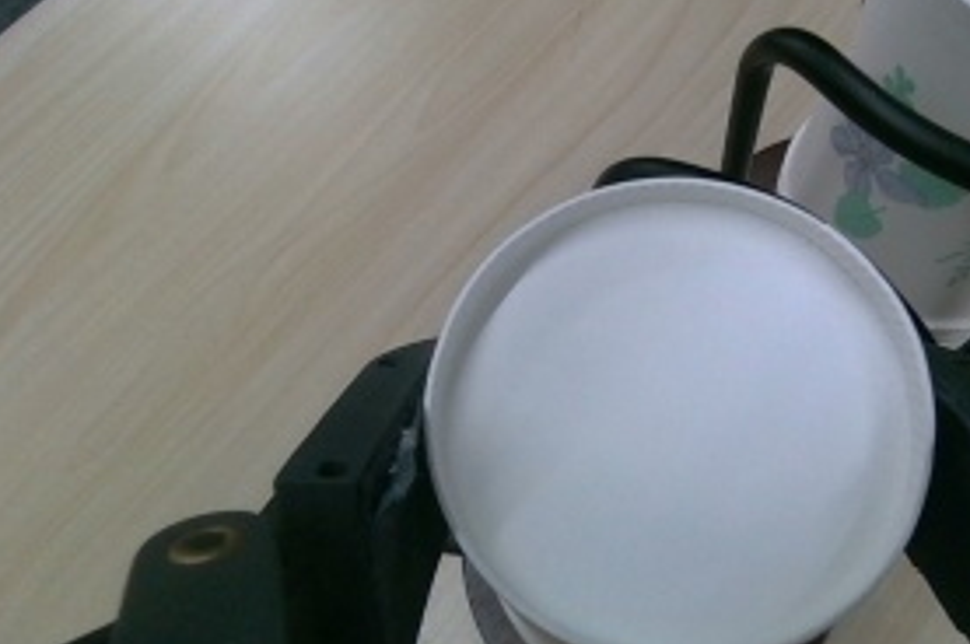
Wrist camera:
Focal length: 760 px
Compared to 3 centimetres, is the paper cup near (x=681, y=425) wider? yes
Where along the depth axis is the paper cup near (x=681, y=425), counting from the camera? 8.3 centimetres
